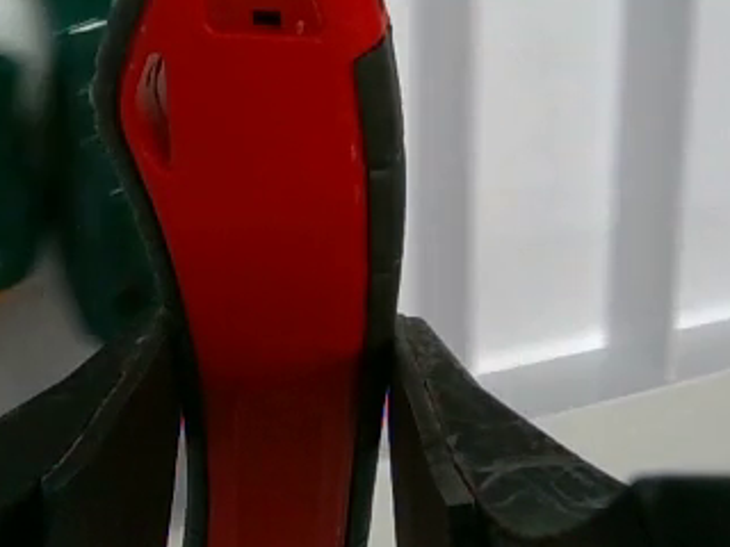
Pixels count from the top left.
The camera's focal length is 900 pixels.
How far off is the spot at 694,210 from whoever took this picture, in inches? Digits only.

13.4

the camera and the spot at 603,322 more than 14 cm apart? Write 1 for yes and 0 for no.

1

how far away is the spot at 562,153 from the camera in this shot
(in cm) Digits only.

30.5

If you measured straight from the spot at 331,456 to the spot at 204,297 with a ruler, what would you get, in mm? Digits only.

34

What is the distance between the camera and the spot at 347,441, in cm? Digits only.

13.8

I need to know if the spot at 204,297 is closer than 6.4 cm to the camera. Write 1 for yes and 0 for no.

0

